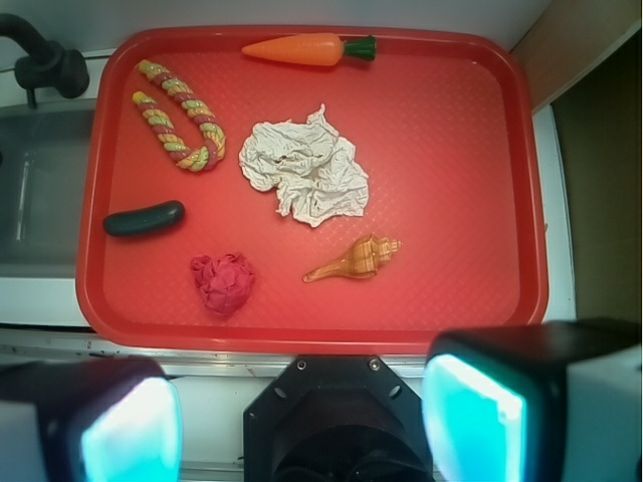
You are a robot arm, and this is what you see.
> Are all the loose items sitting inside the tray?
Yes, they all are.
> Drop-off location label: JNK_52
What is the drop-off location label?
The drop-off location label is JNK_52.
> Report the depth value at the pickle near column 144, row 218.
It's roughly 26 cm from the lens.
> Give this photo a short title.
Assorted Small Objects on a Red Tray
> Work out how far point column 251, row 255 is from the camera's viewpoint.
Its depth is about 27 cm.
> Where along the depth axis is point column 226, row 332, counting from the camera?
Depth: 26 cm.
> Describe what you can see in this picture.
A red tray holds a toy carrot, a twisted candy-cane shape, a crumpled white piece, a dark green pickle-like object, a crumpled pinkish-red wad and a seashell. A grey sink with a black tap is on the left, and dark gripper parts with bright bluish glowing areas are at the bottom.
